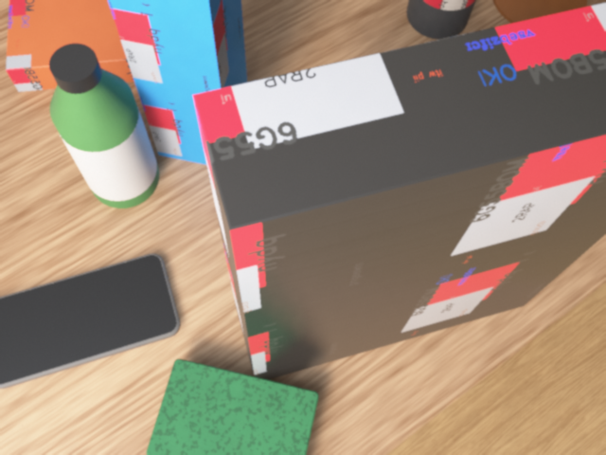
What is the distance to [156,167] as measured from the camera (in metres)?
0.56

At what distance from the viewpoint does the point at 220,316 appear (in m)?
0.53

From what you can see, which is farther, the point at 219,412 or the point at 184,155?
the point at 184,155

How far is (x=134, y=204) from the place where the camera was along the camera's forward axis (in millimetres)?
558

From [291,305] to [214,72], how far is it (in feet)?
0.61

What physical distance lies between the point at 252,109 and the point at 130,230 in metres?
0.32

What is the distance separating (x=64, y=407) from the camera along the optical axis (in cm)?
49.5

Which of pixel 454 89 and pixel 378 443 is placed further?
pixel 378 443

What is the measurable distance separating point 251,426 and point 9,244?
0.813 ft

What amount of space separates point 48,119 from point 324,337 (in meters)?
0.33

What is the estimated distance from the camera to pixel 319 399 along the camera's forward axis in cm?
50.3

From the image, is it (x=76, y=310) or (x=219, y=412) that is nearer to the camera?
(x=219, y=412)

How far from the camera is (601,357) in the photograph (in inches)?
45.24

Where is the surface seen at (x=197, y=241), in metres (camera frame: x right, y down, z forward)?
(-0.086, 0.011, 0.550)

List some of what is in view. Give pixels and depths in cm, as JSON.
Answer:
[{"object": "bottle", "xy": [102, 128], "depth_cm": 45.6}, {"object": "box", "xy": [408, 186], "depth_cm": 24.9}]

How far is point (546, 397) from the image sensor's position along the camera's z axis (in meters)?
1.12

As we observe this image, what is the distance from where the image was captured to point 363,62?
269 mm

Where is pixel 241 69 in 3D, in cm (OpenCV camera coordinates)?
(-4.8, -12.4, 53.0)
